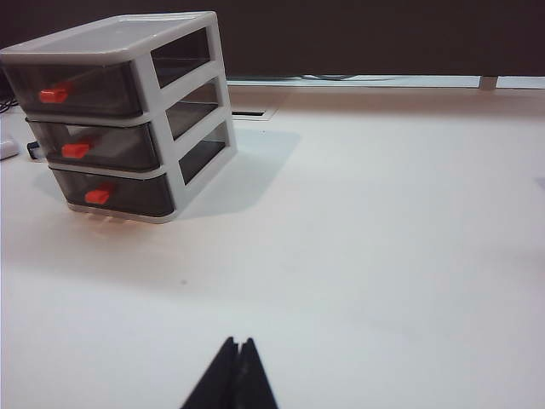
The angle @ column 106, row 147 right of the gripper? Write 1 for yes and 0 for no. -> 0
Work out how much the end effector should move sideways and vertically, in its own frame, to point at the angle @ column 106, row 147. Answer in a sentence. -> Move the gripper 14.5 cm to the left and 5.4 cm down.
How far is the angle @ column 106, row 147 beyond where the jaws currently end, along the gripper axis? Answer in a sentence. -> Along the gripper's pointing direction, the angle @ column 106, row 147 lies ahead of the fingertips by 24.9 cm.
